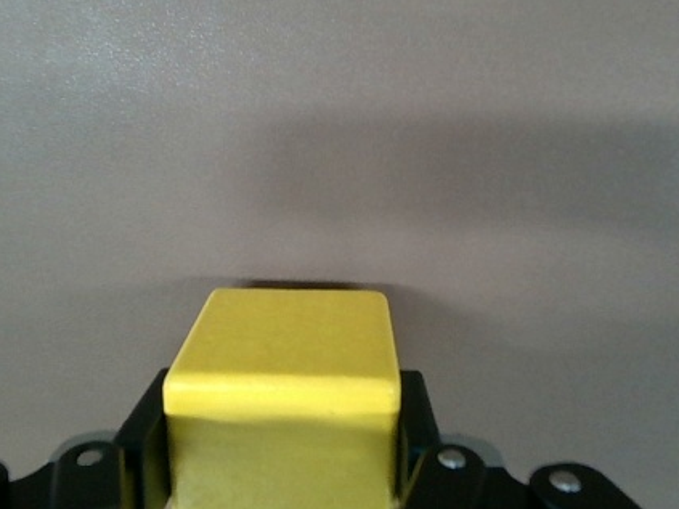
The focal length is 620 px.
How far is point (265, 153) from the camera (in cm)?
18.1
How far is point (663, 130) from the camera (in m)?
0.174
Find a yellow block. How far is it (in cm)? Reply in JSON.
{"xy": [283, 392], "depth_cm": 13.0}
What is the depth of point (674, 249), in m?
0.179
